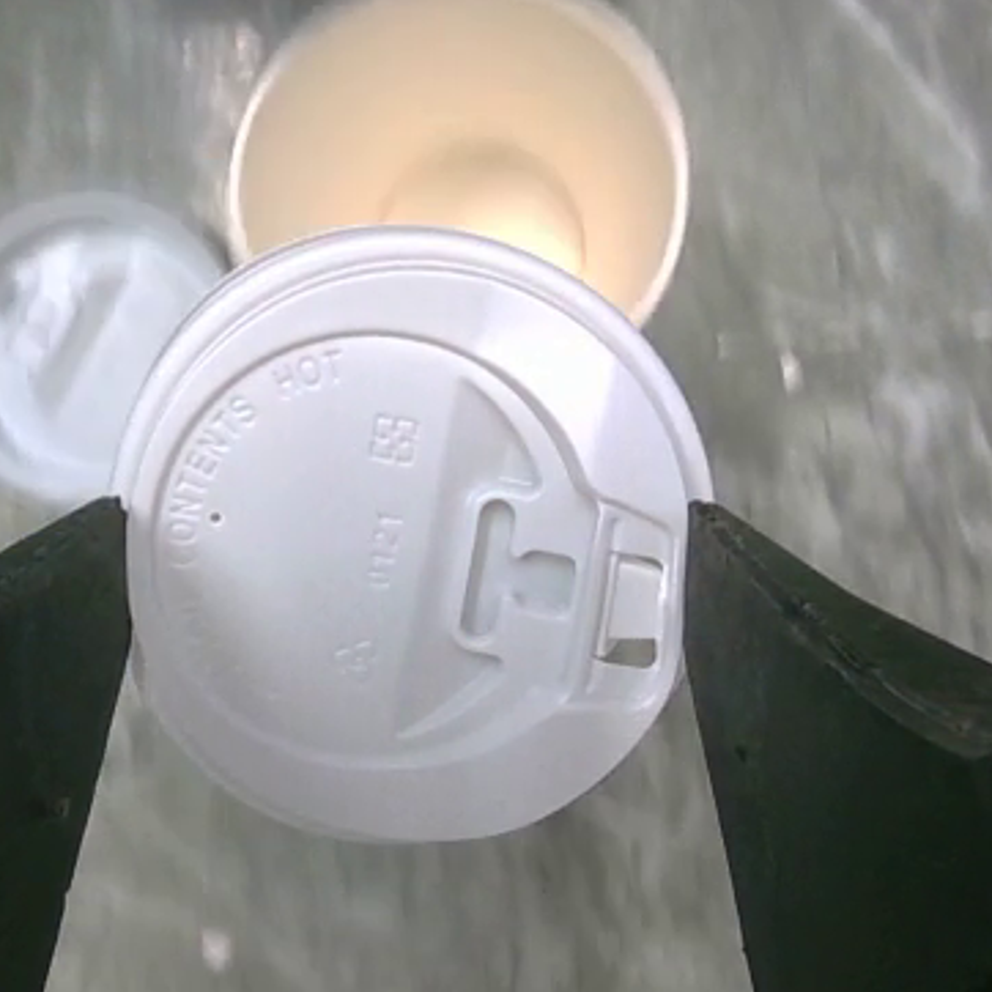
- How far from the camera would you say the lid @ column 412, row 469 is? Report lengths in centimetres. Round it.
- It's about 14 centimetres away.
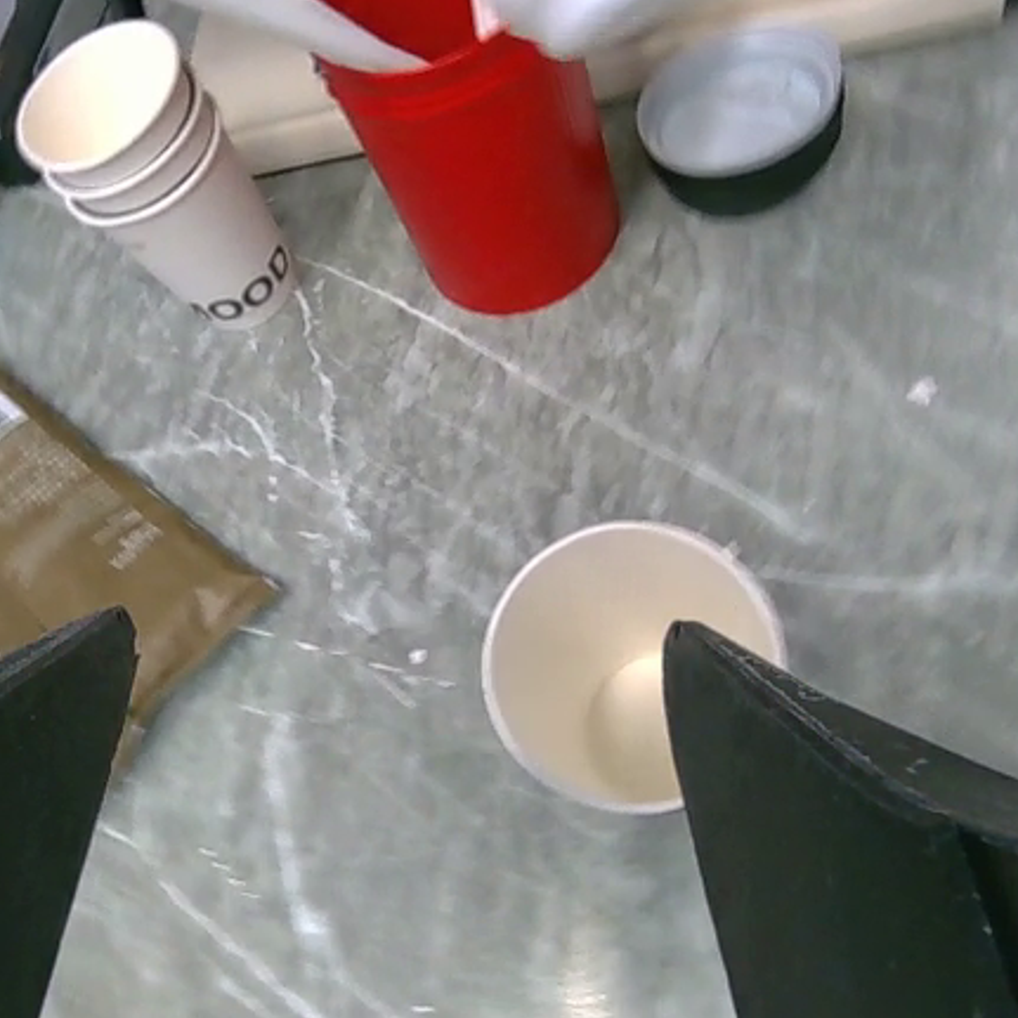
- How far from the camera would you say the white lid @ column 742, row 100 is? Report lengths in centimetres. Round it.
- It's about 43 centimetres away.
